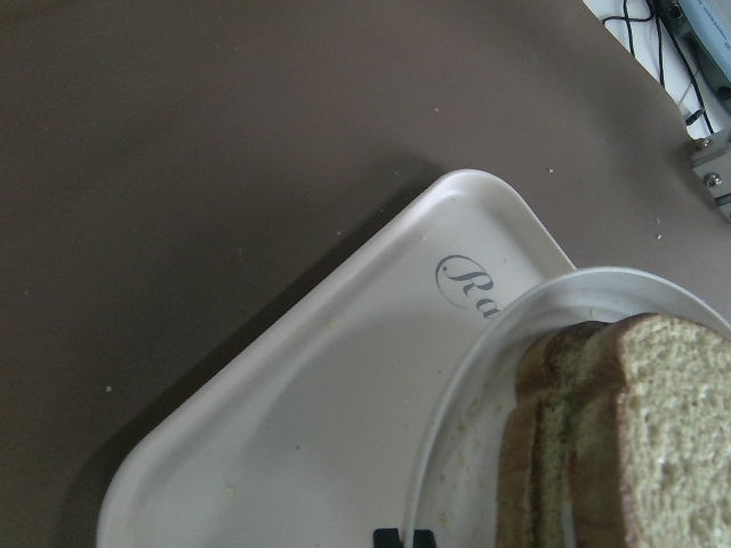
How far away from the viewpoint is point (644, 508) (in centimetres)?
13.2

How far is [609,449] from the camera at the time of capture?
0.462 ft

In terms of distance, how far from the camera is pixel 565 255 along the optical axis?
0.911 ft

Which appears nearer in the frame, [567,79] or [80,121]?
[80,121]

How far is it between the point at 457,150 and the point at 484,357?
0.380 ft

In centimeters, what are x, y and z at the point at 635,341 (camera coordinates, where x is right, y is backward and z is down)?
(7.9, -15.6, 1.9)

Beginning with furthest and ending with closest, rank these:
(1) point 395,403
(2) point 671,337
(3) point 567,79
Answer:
(3) point 567,79 > (1) point 395,403 > (2) point 671,337

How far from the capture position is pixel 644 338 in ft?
0.517

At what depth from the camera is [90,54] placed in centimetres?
18.9

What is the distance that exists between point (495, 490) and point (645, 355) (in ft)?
0.203

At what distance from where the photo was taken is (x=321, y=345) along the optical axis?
0.201 m

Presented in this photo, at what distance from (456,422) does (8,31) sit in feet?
0.657

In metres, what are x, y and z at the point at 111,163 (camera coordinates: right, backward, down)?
(-0.088, -0.183, -0.039)

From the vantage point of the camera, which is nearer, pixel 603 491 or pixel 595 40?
pixel 603 491

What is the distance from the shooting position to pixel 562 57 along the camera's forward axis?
31.9cm

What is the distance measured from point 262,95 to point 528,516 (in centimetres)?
18.1

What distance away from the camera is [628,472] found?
0.135 meters

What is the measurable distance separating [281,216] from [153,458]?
0.097 metres

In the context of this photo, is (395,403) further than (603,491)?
Yes

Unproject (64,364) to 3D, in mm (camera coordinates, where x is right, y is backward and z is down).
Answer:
(-92, -162, 27)

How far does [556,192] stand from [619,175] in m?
0.059

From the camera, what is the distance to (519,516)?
0.515 feet

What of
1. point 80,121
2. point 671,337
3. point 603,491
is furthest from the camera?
point 80,121
